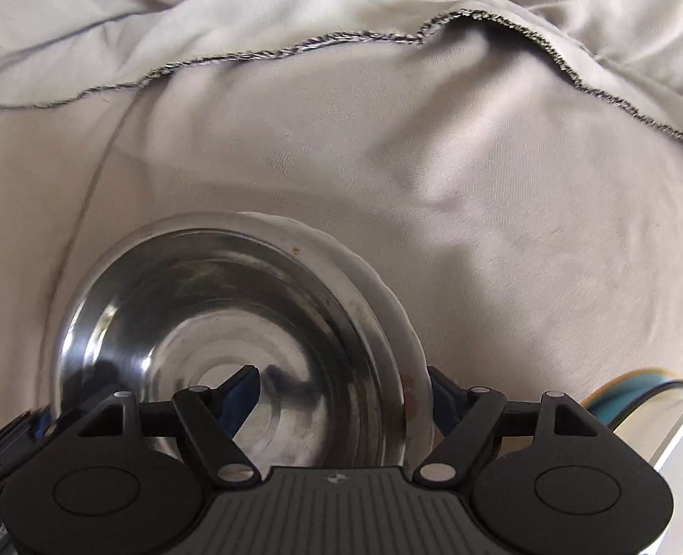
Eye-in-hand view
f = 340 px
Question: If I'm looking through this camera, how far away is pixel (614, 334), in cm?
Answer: Roughly 17.3 centimeters from the viewpoint.

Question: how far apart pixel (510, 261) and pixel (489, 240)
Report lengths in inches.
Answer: I get 0.7 inches.

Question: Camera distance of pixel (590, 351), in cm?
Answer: That's 17.2 centimeters.

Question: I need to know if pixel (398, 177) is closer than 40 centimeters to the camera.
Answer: yes

